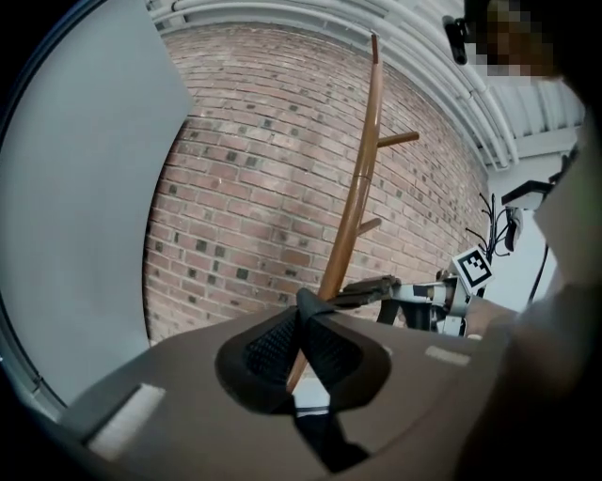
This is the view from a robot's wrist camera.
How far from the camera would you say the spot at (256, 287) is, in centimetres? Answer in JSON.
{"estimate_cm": 51.2}
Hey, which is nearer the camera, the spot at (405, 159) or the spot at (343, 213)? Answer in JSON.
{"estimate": "spot at (343, 213)"}
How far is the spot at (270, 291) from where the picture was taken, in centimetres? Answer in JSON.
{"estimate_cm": 52.2}
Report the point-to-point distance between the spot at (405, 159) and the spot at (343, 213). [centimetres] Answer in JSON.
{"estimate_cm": 68.8}
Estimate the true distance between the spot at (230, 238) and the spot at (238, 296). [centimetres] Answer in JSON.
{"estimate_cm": 22.8}
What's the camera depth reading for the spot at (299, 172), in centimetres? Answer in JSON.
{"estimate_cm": 49.3}
